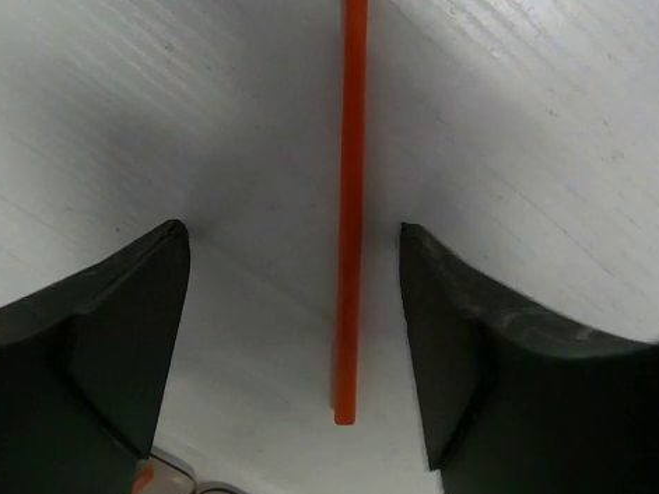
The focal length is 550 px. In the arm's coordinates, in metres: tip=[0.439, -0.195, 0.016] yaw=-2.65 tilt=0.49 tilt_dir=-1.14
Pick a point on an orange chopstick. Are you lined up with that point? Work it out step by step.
Orange chopstick: at (354, 290)
Spot straight below the gripper: (291, 232)
Offset right in the image ≈ 0.017 m
Offset up in the image ≈ -0.018 m
Image right, in the arm's axes = (cos(yaw), sin(yaw)) = (cos(-2.65), sin(-2.65)) = (-0.882, -0.472)
Image up, in the arm's axes = (-sin(yaw), cos(yaw)) = (0.472, -0.882)
Move = offset right * image right + offset up * image up = 0.017 * (-0.882, -0.472) + (-0.018) * (0.472, -0.882) = (-0.023, 0.008) m
New position = tip + move = (0.439, -0.195) + (-0.023, 0.008) = (0.416, -0.187) m
Distance to move = sqrt((-0.023)^2 + 0.008^2) = 0.024 m
Lined up (within 0.02 m)? 0.024 >= 0.02, so no
